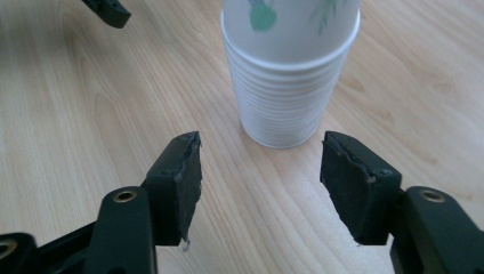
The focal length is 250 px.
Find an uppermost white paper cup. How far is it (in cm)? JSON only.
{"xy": [288, 31], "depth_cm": 10.4}
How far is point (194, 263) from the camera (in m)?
0.188
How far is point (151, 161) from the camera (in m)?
0.225
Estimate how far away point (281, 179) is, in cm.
20.6
